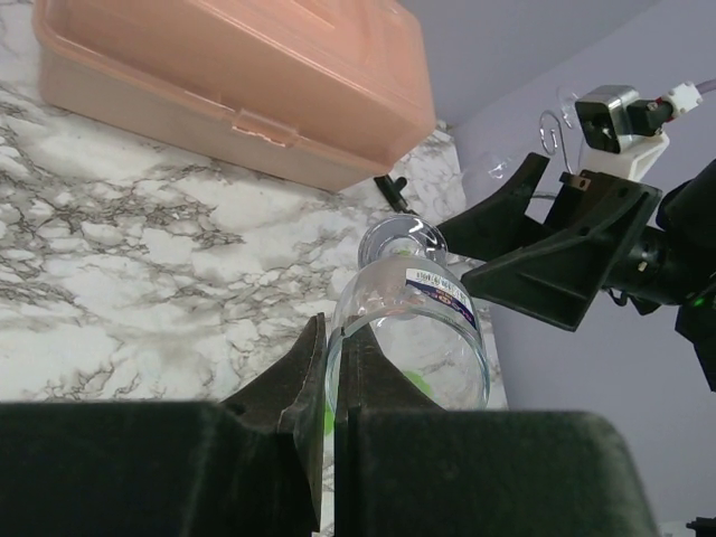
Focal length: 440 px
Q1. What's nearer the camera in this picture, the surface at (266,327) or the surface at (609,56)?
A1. Looks like the surface at (266,327).

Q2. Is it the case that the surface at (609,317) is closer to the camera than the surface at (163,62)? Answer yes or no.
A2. No

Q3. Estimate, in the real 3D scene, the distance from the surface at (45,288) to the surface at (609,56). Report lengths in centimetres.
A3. That's roughly 94.8 centimetres.

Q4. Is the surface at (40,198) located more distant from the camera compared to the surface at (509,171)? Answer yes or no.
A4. No

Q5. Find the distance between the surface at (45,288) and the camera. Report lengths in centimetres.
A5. That's 41.2 centimetres.

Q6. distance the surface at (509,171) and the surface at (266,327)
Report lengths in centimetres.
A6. I'd say 64.8 centimetres.

